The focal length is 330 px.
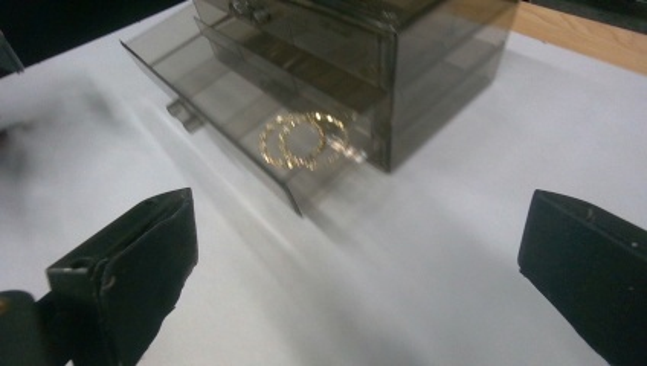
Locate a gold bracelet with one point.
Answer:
(305, 142)

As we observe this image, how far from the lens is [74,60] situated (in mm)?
392

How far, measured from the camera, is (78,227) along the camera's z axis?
0.239m

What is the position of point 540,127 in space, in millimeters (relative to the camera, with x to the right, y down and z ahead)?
(160, -41, 241)

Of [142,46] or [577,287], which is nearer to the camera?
[577,287]

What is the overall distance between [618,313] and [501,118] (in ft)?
0.719

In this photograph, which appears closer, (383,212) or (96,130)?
(383,212)

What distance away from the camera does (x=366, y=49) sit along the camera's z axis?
168 millimetres

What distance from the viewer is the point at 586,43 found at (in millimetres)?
319

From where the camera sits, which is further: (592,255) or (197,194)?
(197,194)

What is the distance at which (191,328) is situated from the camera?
18.7cm

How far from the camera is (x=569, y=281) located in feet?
0.230

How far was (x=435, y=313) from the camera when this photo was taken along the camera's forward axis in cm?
17.6

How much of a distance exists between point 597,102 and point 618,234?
24.7cm

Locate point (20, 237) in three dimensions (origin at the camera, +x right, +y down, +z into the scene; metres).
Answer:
(-0.220, 0.040, 0.240)

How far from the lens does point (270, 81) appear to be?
0.873 feet

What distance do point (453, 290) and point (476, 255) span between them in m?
0.026

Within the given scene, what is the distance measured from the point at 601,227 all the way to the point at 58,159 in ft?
1.191
